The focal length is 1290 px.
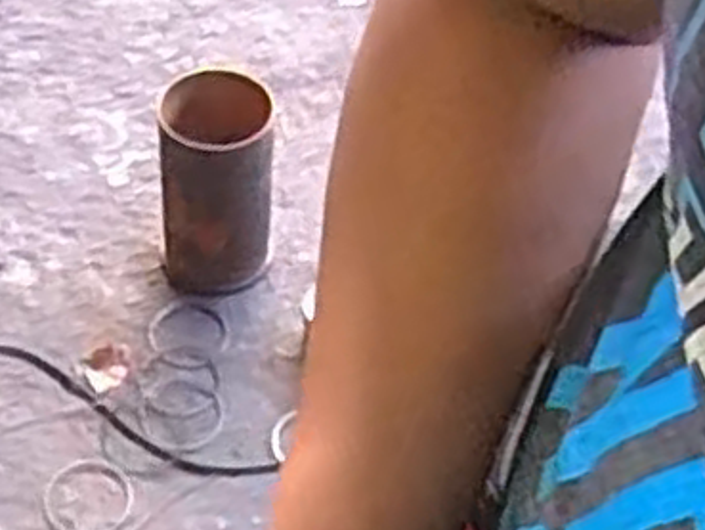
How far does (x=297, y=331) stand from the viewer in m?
1.642

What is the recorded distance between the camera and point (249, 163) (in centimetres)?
158.1

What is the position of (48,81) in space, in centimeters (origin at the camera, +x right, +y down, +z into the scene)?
(-46.0, -27.7, 190.7)

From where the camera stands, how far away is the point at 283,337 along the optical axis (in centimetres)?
163.4

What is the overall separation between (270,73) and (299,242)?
337mm

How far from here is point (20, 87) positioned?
188.8 centimetres

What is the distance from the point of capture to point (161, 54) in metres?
1.970

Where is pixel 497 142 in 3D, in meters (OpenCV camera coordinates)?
(0.046, -0.039, 0.417)

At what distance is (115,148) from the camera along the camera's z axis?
182.6 cm

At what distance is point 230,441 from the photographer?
5.028ft

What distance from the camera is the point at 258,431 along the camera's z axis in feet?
5.061

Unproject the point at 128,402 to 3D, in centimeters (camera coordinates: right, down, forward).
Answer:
(-27.0, 16.5, 154.6)

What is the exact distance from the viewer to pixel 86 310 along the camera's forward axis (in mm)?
1645
